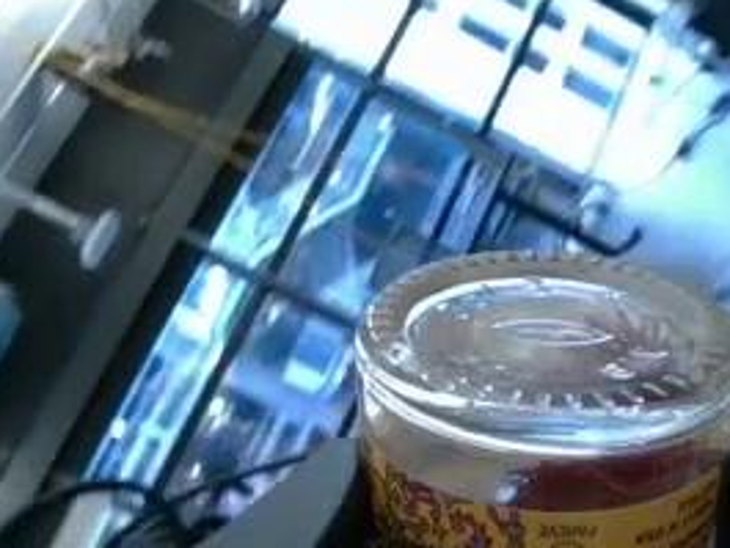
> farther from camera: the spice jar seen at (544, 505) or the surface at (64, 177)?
surface at (64, 177)
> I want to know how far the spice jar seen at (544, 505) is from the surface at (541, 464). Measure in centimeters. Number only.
0.5
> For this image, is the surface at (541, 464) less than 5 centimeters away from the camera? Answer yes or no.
No
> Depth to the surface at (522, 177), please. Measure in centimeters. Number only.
427.9
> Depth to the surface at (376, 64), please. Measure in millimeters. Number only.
4277
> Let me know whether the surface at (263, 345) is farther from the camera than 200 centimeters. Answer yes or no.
Yes
